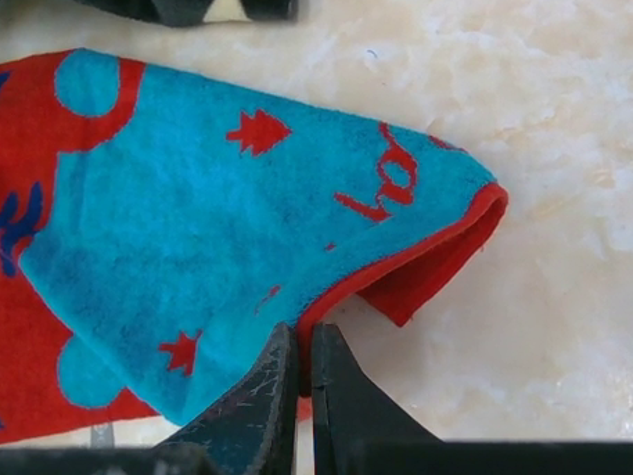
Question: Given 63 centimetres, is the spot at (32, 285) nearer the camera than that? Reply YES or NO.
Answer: YES

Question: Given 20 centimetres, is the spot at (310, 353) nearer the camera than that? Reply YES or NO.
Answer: YES

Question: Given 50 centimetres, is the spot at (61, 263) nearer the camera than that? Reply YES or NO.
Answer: YES

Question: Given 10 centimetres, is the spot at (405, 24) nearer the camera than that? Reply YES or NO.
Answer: NO

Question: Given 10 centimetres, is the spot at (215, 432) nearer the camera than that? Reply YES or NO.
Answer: YES

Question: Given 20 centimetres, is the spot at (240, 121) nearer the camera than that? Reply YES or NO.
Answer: NO

